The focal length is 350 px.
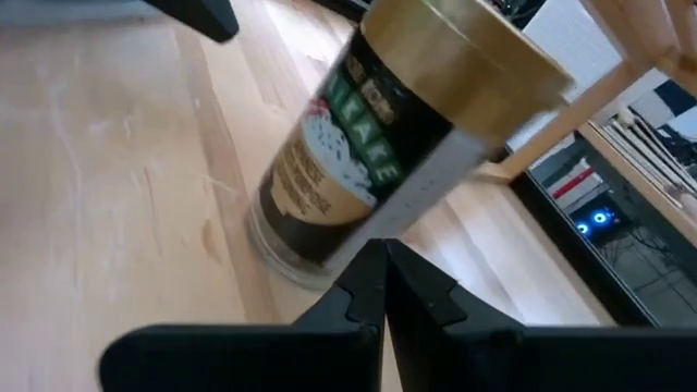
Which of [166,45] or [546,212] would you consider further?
[546,212]

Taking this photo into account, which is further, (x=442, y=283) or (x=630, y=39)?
(x=630, y=39)

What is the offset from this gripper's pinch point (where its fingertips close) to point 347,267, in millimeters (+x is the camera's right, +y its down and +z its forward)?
(-11, -2, -27)

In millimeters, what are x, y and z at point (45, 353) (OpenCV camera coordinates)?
(-71, 37, 83)

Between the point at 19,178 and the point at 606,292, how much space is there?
399mm

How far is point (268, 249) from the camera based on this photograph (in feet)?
0.444

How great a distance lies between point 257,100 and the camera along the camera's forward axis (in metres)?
0.201

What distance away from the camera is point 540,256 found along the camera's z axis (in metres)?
0.303

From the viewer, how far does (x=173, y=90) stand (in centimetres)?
16.5

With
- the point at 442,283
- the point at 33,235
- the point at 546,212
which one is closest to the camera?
the point at 442,283

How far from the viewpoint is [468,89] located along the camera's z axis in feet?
0.287

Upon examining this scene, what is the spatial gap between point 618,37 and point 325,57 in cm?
21.5

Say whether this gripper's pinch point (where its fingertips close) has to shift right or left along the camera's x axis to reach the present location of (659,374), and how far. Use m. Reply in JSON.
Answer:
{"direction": "right", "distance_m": 0.022}

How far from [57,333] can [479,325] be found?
0.320 ft

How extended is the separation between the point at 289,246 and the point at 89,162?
73mm

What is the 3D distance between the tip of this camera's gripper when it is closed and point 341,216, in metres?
0.019

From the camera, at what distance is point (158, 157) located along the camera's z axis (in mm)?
137

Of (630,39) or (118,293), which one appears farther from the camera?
(630,39)

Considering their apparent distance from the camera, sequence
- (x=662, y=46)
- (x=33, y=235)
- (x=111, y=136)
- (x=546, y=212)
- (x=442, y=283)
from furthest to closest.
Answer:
(x=546, y=212) → (x=662, y=46) → (x=111, y=136) → (x=33, y=235) → (x=442, y=283)

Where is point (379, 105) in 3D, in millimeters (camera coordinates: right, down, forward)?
(9, -25, 97)

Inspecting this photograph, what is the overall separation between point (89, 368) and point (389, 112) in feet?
0.324

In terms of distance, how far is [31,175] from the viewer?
10.5cm

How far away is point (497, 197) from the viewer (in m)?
0.333

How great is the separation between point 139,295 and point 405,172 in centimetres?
8.5

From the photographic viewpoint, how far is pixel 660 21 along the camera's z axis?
0.727 feet

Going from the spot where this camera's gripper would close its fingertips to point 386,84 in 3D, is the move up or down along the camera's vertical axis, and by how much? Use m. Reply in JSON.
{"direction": "up", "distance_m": 0.048}

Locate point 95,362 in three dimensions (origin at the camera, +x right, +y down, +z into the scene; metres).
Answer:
(-0.062, 0.041, 0.087)
